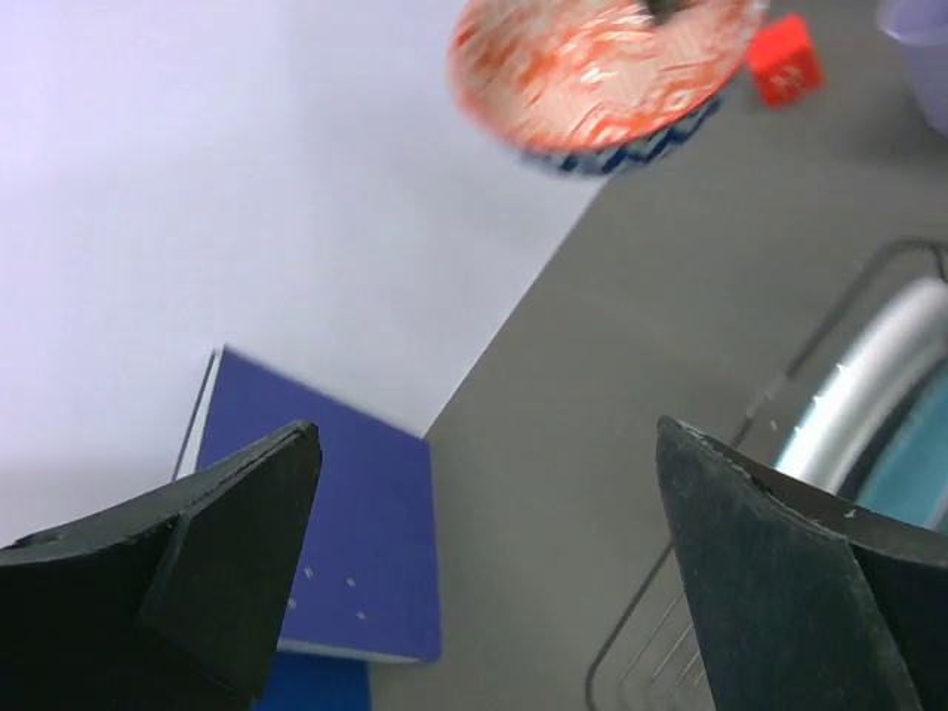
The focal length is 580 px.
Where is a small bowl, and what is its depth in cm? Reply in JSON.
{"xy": [594, 88], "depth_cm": 24.5}
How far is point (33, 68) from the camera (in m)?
0.480
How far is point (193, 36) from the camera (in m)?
0.525
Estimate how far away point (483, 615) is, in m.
0.633
